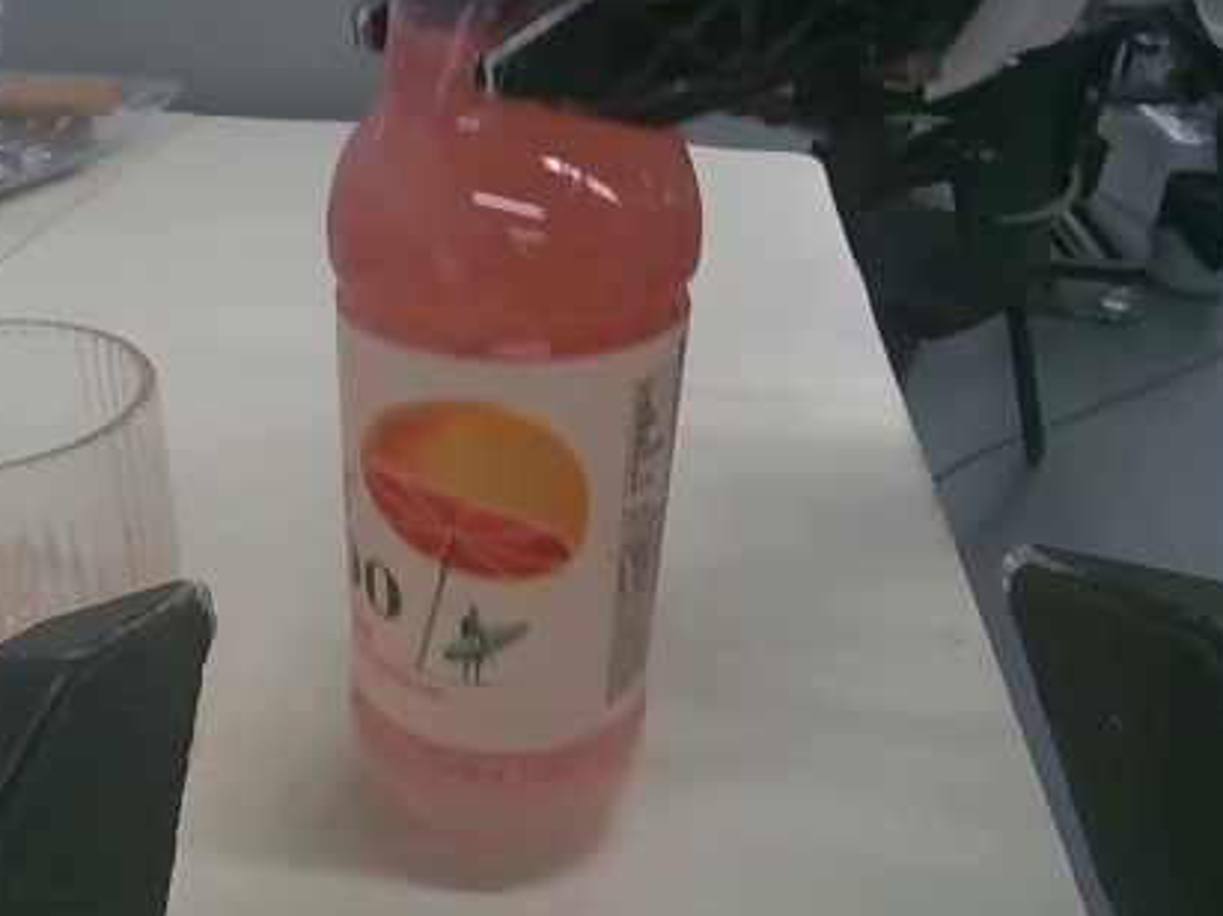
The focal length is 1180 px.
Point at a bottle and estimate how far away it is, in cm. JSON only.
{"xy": [513, 242], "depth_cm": 17.6}
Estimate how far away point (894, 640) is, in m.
0.309
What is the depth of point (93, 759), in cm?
7.3
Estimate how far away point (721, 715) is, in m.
0.285
